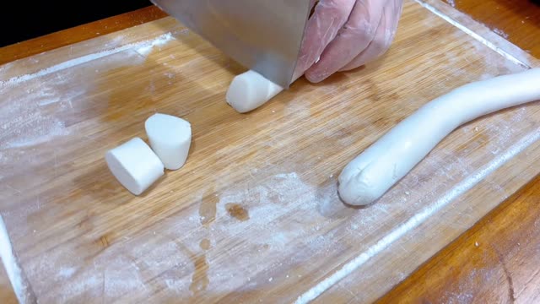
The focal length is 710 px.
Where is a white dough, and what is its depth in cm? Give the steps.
Pixel: (429, 133)
Endpoints: (338, 190), (539, 68)
Apparent span = sqrt((539 - 338)^2 + (190 - 68)^2) = 235 px
Physical span: about 17.7 cm
Distance = focal length * physical span / apparent span = 710 * 17.7 / 235 = 53.5 cm
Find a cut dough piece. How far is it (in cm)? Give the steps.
Pixel: (251, 91)
Endpoints: (226, 98), (280, 86)
Apparent span = sqrt((280 - 226)^2 + (98 - 86)^2) = 55 px
Physical span: about 4.3 cm
Distance = focal length * physical span / apparent span = 710 * 4.3 / 55 = 55.5 cm
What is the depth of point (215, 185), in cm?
51.9
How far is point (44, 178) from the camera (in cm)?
50.6
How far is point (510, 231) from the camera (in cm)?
52.2
